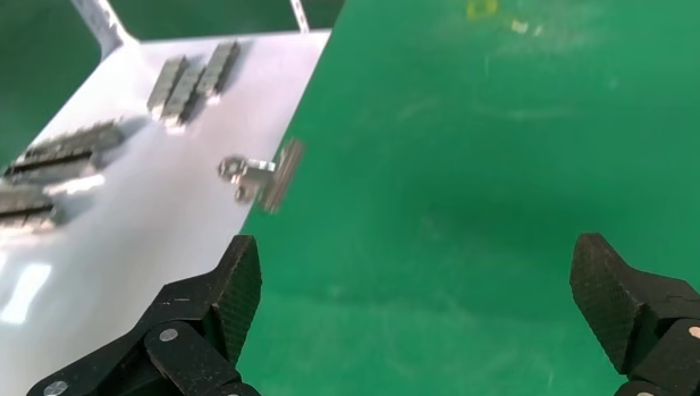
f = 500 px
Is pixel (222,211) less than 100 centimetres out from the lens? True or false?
True.
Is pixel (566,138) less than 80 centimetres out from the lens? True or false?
True.
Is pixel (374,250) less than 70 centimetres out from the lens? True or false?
True.
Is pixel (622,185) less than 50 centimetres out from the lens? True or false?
True.
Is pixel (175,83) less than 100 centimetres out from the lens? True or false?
True.
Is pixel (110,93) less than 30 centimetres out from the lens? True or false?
False.
